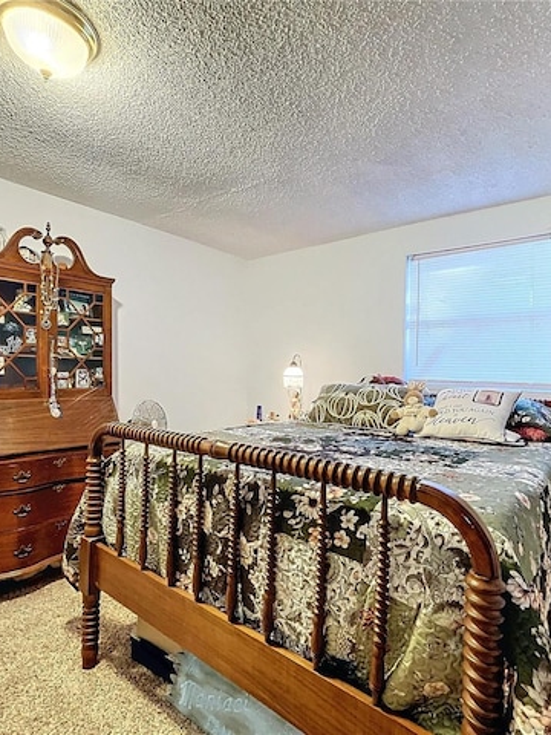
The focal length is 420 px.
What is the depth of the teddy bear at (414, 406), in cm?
247.9
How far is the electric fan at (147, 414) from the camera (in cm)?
307.8
